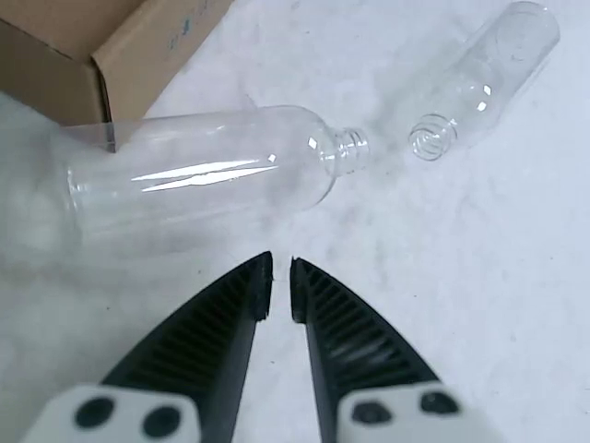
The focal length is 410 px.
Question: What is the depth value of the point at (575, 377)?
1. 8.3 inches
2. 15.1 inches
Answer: 1.

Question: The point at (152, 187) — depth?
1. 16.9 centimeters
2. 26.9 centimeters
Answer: 1.

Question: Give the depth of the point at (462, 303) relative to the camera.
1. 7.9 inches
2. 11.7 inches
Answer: 1.

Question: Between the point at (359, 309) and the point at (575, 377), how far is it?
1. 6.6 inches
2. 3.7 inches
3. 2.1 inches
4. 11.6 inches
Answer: 1.

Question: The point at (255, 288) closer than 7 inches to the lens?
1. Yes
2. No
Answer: 1.

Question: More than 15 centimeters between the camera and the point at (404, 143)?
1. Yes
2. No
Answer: 1.

